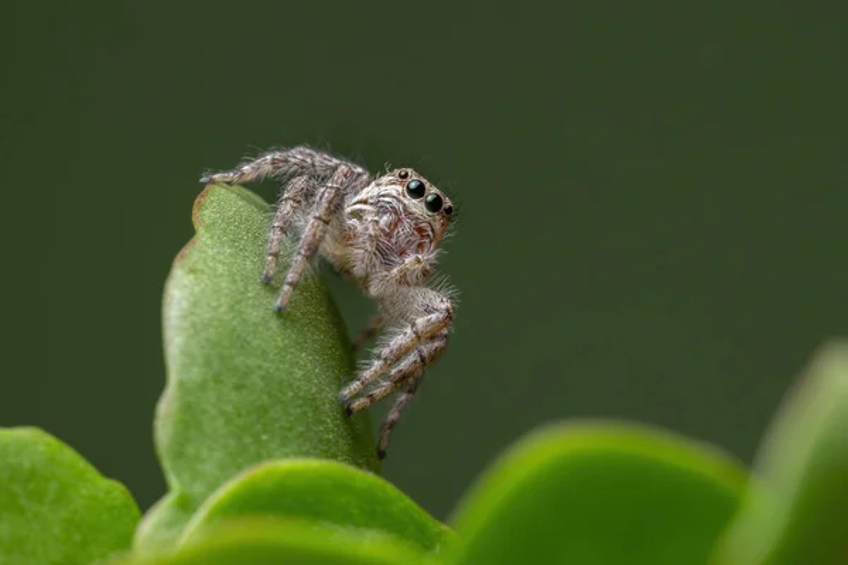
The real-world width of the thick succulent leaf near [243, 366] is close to 0.007 m.
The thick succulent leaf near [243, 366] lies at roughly 0.060 m from the camera.
